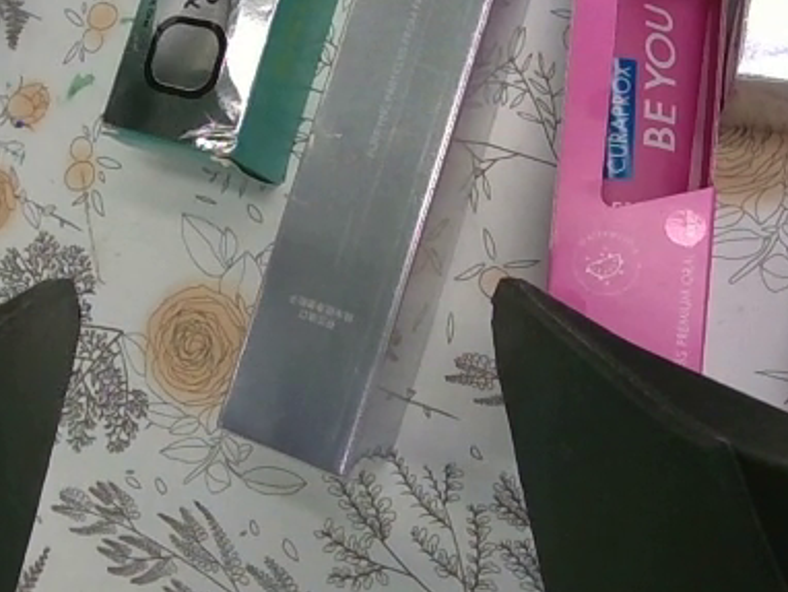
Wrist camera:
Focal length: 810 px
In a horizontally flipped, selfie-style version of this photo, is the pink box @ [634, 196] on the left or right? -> left
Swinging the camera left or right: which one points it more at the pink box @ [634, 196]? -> right
